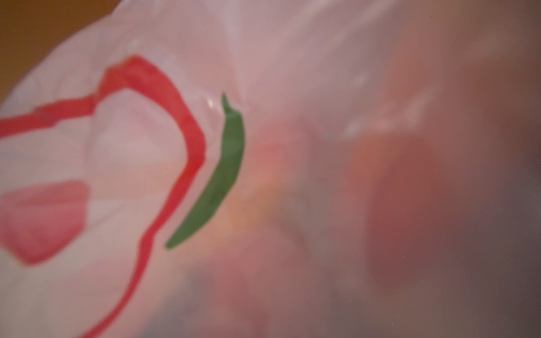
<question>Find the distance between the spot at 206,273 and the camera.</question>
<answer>6.9 cm</answer>
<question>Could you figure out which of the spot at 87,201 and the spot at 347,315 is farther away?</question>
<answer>The spot at 87,201</answer>
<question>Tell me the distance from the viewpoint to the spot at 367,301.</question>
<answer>6.0 cm</answer>
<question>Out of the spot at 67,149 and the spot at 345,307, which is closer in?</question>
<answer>The spot at 345,307</answer>
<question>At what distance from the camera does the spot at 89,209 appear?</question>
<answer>9.1 cm</answer>
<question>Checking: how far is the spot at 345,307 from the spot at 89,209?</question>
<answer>12.0 cm</answer>
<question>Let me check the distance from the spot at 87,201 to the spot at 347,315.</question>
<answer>12.3 cm</answer>
